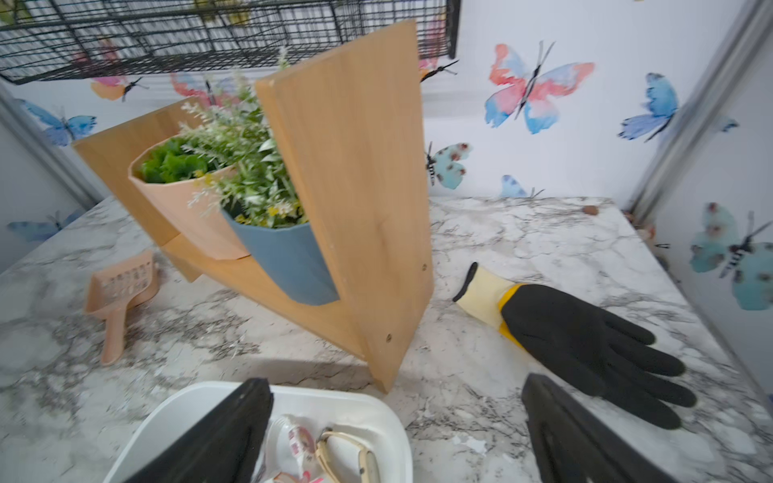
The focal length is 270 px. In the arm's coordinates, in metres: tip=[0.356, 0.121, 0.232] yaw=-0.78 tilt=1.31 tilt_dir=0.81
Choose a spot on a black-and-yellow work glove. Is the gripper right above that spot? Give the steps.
Black-and-yellow work glove: at (586, 338)
Going straight down, the gripper lands: below the image
Error right in the image: about 0.211 m
Error up in the image: about 0.125 m
Image right, in the arm's axes = (cos(yaw), sin(yaw)) = (cos(-0.78), sin(-0.78)) = (0.711, -0.703)
Image up, in the arm's axes = (-sin(yaw), cos(yaw)) = (0.703, 0.711)
Move = error right * image right + error up * image up = 0.211 * (0.711, -0.703) + 0.125 * (0.703, 0.711) = (0.238, -0.059) m
Target = tip + move = (0.356, 0.121) + (0.238, -0.059) = (0.594, 0.062) m
Distance to move = sqrt(0.238^2 + (-0.059)^2) = 0.245 m
Lined up (within 0.02 m)? 0.245 >= 0.02, so no
